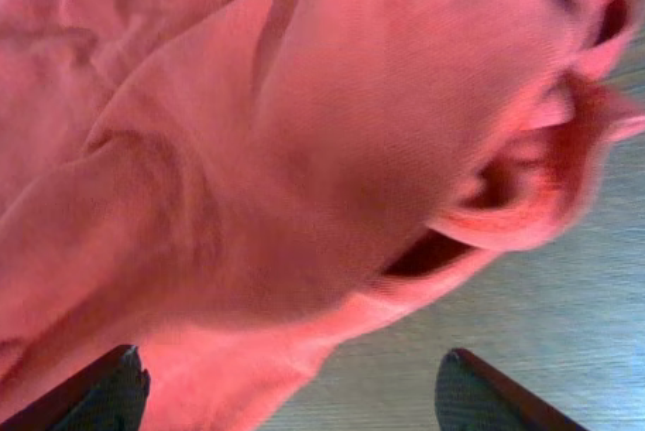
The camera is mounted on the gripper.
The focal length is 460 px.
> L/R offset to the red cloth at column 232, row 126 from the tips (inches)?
left: 0.7
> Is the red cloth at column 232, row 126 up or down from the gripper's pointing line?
up
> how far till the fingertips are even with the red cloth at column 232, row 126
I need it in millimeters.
66
